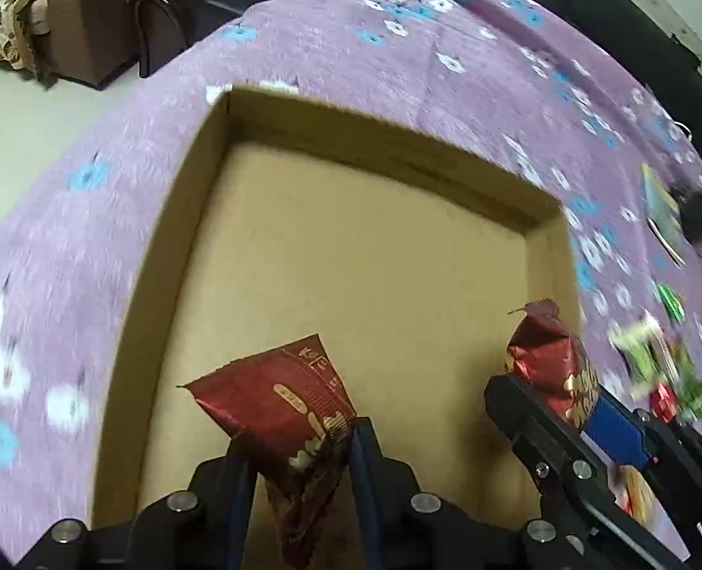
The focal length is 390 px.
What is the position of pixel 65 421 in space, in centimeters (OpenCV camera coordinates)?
(-11.7, 5.4, 12.1)

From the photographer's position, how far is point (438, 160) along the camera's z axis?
19.9 centimetres

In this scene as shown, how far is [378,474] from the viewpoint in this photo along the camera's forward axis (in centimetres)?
8.7

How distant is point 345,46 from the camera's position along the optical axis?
0.813ft

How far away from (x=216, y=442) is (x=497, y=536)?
0.115m

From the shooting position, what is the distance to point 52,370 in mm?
125

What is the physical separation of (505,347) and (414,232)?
8.1 cm

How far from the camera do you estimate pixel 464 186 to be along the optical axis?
0.702ft

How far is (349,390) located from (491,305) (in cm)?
9.9

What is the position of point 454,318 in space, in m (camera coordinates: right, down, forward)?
(0.054, 0.017, 0.197)

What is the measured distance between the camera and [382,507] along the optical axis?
0.074 m

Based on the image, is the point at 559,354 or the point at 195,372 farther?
the point at 195,372

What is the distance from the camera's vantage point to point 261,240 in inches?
6.96

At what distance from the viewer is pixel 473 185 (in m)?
0.211

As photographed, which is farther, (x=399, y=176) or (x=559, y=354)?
(x=399, y=176)

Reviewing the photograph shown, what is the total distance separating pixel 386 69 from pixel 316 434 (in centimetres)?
25.4

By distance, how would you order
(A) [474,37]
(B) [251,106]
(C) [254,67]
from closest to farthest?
(B) [251,106] → (C) [254,67] → (A) [474,37]

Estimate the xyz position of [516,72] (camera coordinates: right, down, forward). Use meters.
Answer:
(0.167, -0.211, 0.316)

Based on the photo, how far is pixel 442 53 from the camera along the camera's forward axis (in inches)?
11.46

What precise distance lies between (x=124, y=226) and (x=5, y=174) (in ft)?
4.046

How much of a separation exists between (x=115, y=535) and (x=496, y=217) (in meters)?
0.244

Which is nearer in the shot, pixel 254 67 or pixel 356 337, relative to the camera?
pixel 356 337

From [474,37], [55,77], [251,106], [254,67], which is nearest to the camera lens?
[251,106]
